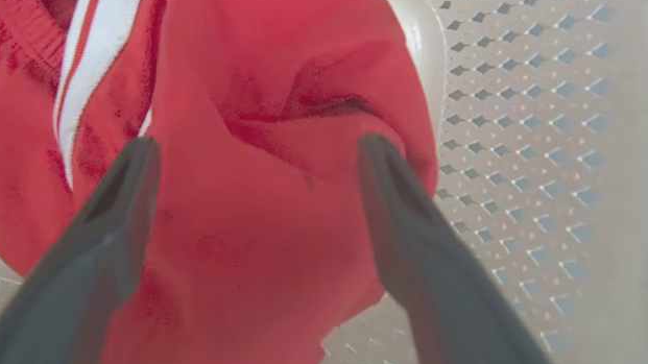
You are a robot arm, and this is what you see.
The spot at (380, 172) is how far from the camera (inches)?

Around 3.9 in

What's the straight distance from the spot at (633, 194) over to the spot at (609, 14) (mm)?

Around 60 mm

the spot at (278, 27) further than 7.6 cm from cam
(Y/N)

Y

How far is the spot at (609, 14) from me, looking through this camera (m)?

Around 0.175 m

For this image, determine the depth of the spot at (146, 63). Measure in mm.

Around 170 mm

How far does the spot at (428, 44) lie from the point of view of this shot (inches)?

Around 10.3 in

